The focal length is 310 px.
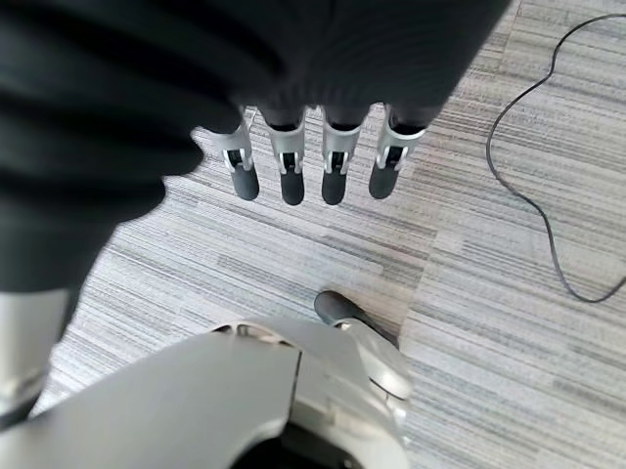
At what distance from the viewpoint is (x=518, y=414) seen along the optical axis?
21.21 inches

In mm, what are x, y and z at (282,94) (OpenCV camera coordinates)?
(-4, -36, 72)

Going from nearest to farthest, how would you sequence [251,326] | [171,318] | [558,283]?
[251,326], [558,283], [171,318]

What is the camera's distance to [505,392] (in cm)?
54.5

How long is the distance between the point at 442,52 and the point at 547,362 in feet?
2.153

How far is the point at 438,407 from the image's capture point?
56.6 centimetres

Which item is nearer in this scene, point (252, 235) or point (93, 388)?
point (93, 388)

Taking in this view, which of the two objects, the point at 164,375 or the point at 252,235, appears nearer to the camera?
the point at 164,375

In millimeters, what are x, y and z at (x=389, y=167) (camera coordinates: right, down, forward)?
(50, -46, 172)

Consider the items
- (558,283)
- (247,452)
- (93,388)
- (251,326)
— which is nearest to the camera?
(93,388)

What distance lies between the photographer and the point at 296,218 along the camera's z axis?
0.635 m

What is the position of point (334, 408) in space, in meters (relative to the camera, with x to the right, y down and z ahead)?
(0.017, 0.081, 0.157)

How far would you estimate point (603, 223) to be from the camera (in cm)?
52.8

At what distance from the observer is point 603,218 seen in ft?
1.733

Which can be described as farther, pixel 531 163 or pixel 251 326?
pixel 531 163

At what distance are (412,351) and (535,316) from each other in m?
0.218

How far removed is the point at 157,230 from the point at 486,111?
0.719 m

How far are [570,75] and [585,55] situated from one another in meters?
0.047

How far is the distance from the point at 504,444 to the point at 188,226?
2.421ft

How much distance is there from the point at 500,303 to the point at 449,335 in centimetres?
10.5

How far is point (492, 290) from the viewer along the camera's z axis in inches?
21.95

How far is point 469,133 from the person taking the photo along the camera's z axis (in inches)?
23.06

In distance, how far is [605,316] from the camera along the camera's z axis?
0.519 m
